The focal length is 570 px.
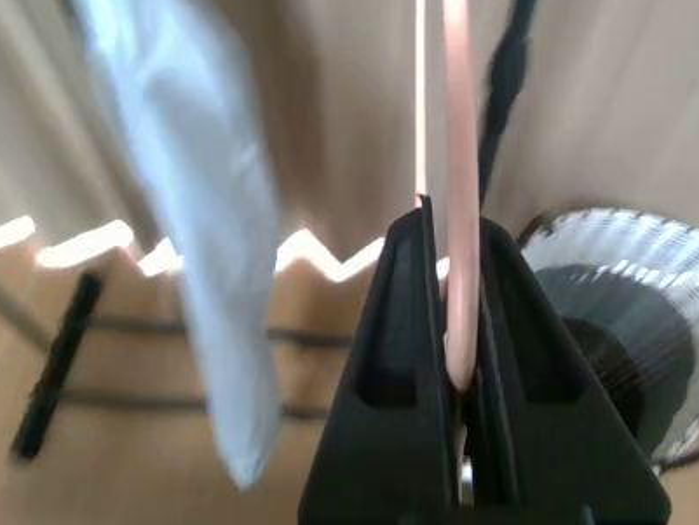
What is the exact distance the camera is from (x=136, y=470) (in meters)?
1.030

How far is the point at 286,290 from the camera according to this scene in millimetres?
1217

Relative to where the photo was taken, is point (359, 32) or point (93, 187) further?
point (93, 187)

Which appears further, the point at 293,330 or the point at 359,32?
the point at 293,330

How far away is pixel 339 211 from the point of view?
1.187 m

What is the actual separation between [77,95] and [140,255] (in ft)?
1.359

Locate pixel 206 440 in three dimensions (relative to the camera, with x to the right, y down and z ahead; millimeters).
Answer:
(-255, 322, 1052)

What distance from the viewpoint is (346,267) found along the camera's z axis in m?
1.231

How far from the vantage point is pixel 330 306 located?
1.185 meters

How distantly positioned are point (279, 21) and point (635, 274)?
2.256ft

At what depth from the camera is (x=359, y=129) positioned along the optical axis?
3.184 feet

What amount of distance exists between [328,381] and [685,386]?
0.627 meters

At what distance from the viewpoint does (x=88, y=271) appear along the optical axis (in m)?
1.215

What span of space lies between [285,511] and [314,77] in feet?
2.375

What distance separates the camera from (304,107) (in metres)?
0.925

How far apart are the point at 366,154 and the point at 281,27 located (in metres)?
0.296

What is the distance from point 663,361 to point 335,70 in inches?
28.38

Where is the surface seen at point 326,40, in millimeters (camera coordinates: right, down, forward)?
(-32, -320, 818)

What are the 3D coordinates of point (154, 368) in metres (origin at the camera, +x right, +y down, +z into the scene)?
(-0.368, 0.202, 1.115)

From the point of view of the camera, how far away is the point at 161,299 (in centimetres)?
118.6
